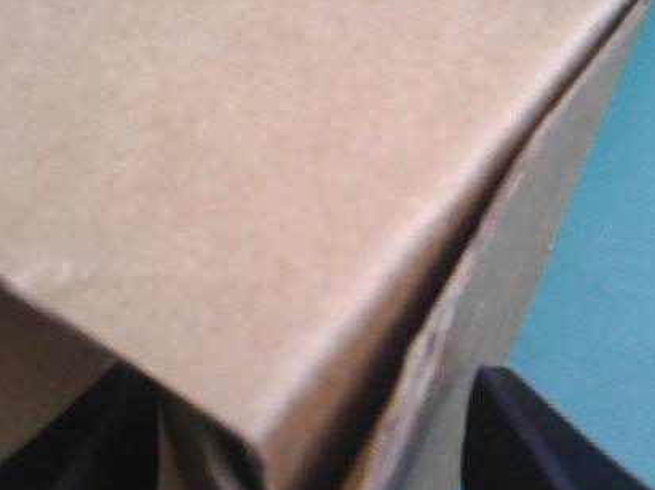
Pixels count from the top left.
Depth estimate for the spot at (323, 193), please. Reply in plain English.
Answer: Approximately 9.3 centimetres.
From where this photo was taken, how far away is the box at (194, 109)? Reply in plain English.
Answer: That's 10.1 centimetres.
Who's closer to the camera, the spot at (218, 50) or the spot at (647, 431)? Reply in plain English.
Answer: The spot at (218, 50), it seems.
